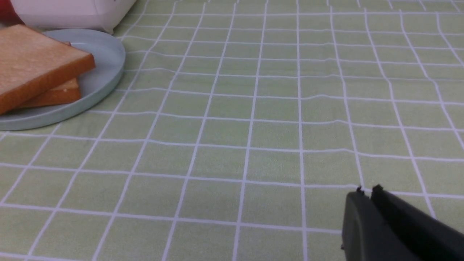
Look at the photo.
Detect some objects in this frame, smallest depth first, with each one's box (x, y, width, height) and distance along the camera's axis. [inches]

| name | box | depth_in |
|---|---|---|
| toasted bread slice | [0, 25, 96, 89] | 13.4 |
| toasted bread slice | [17, 78, 64, 31] | 13.5 |
| gray plate | [0, 29, 125, 101] | 16.4 |

